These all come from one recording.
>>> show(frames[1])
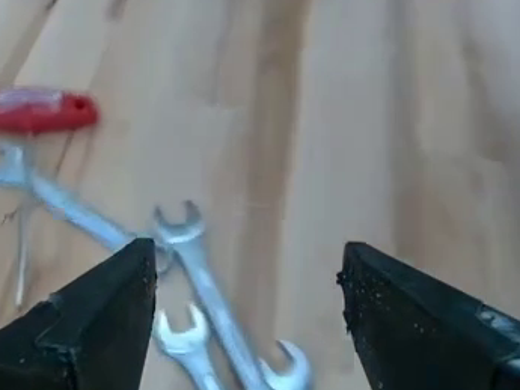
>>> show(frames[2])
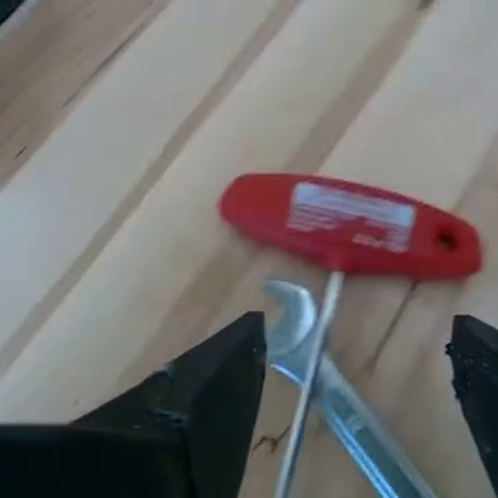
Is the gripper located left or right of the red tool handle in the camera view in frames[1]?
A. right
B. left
A. right

